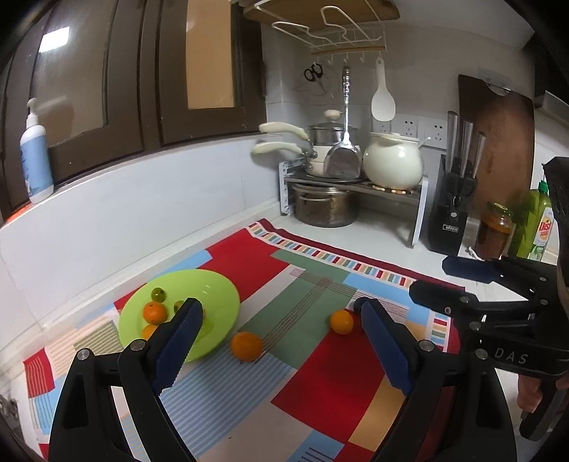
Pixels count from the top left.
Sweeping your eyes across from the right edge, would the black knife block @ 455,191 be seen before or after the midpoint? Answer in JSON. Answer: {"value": "before"}
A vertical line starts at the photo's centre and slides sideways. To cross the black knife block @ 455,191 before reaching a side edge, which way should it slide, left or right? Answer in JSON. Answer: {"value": "right"}
